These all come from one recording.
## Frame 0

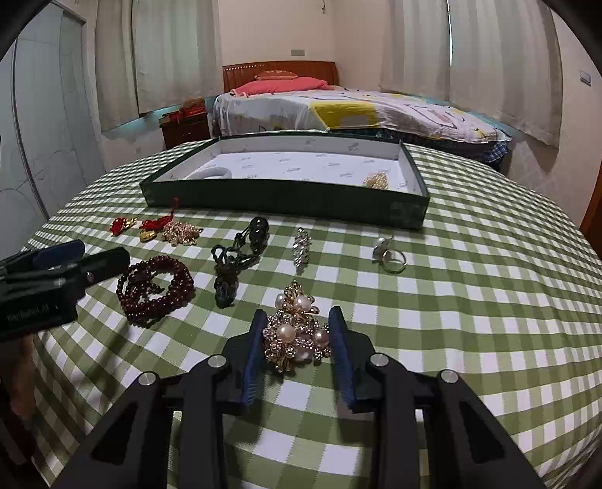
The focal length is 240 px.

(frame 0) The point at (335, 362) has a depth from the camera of 8.8 cm.
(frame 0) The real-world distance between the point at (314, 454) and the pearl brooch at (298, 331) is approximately 6.2 cm.
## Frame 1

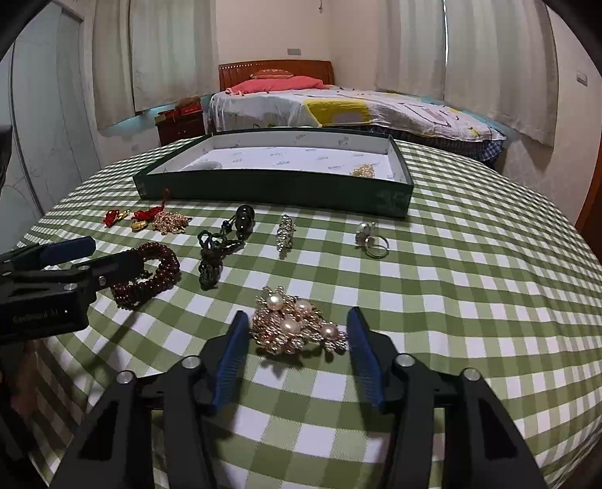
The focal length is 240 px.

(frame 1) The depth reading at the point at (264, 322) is 11.2 cm.
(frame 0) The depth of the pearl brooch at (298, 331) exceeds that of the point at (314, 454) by 4.2 cm.
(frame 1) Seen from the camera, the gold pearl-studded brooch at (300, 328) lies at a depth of 10.8 cm.
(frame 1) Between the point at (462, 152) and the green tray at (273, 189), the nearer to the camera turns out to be the green tray at (273, 189).
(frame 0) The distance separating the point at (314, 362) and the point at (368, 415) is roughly 4.0 cm.
